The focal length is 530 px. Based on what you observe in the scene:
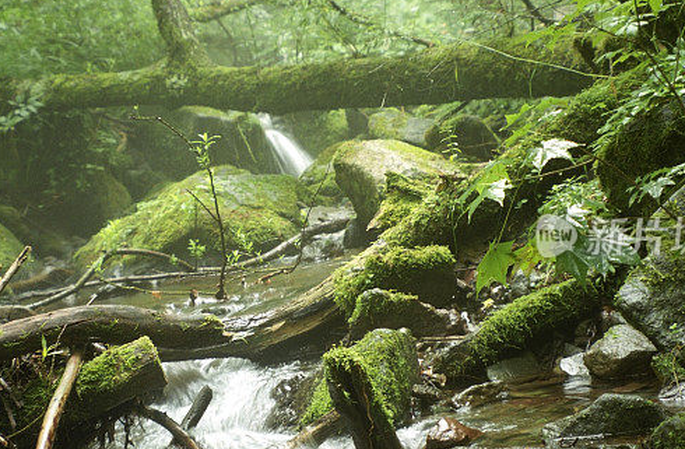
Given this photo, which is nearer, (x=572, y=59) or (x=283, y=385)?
(x=283, y=385)

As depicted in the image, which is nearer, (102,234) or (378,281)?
(378,281)

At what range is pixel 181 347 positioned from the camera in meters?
3.69

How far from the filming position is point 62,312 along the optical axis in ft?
9.94

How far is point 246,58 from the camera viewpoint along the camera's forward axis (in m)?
15.2

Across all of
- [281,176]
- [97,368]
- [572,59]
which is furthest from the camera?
[281,176]

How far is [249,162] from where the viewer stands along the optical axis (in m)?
12.2

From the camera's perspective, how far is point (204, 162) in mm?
5083

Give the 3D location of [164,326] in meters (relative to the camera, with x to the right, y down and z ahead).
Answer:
(-1.24, 0.70, 3.54)

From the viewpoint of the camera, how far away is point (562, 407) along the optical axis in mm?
2942

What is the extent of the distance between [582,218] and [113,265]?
7.75 meters

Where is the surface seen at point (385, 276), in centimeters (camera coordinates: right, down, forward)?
(32, 40, 417)

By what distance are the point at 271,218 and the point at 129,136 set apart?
18.9ft

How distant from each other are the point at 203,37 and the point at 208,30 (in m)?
0.30

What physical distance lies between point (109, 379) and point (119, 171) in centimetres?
974

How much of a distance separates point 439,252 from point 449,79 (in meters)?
3.70

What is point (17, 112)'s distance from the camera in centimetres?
883

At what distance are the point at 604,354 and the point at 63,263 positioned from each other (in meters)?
8.83

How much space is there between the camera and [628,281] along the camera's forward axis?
3.17 metres

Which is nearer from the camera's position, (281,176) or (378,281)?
(378,281)

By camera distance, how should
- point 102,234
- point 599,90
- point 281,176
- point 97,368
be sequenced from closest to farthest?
point 97,368, point 599,90, point 102,234, point 281,176

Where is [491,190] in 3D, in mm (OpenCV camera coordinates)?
(531, -121, 1996)

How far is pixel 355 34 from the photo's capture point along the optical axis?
8291mm
